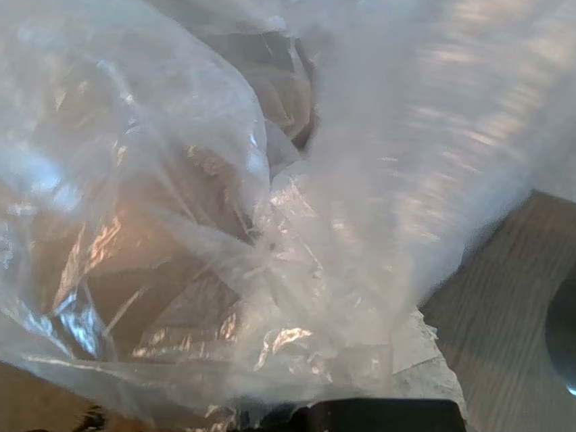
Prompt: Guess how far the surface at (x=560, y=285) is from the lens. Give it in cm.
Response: 67.5

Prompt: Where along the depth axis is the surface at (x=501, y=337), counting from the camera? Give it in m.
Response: 0.673

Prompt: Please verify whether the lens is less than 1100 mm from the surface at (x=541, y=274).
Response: Yes

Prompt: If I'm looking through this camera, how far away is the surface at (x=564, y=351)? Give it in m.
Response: 0.628

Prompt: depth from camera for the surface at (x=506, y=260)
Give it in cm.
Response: 69.6

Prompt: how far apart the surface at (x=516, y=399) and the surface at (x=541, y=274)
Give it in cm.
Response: 19.3

